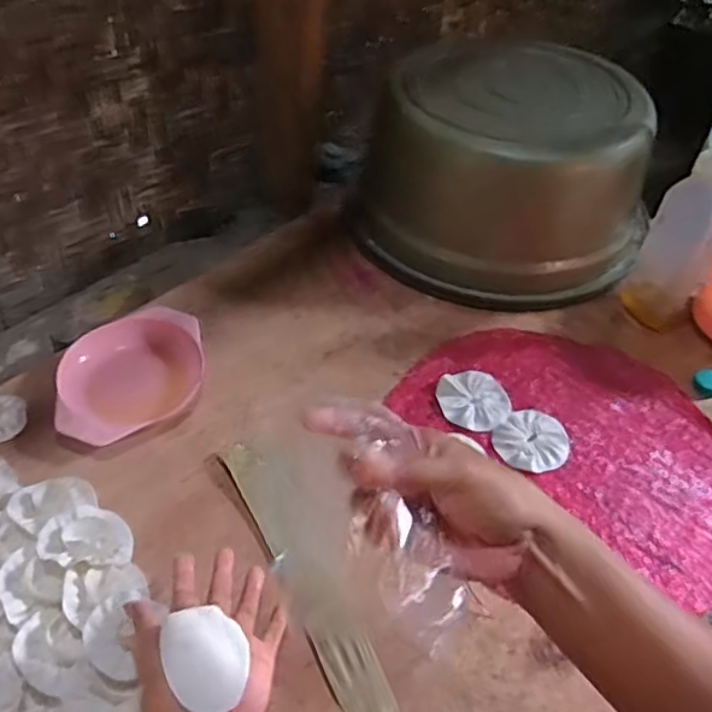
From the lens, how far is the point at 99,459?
66.7 centimetres

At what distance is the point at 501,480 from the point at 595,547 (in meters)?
0.07

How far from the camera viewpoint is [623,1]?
195.1 centimetres

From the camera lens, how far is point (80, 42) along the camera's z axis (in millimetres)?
773

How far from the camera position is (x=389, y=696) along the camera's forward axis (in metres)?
0.54

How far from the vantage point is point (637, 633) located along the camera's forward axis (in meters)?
0.38

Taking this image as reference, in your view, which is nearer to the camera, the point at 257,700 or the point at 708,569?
the point at 257,700

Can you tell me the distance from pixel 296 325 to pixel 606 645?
518 mm

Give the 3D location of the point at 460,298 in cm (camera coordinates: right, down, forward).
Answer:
(13.0, -7.3, 87.2)

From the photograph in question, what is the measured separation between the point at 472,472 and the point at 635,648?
0.410ft

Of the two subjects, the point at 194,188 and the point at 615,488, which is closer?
the point at 615,488

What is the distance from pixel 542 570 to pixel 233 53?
2.676 ft

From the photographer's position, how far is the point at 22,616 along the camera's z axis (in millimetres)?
541

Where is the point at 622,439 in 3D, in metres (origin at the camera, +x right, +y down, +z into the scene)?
(0.271, 0.084, 0.727)

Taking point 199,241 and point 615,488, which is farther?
point 199,241

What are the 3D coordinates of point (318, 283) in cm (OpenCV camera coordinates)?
(-4.8, -9.2, 87.1)

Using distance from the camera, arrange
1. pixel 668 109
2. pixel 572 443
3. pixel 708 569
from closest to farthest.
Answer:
1. pixel 708 569
2. pixel 572 443
3. pixel 668 109

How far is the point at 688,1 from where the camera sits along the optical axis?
184.5 cm

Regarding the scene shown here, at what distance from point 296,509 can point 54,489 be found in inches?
8.77

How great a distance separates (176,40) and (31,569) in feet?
2.15

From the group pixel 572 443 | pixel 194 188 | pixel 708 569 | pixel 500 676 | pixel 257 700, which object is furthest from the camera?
pixel 194 188

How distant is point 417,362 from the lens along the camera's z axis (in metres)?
0.79

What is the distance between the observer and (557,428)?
0.73m
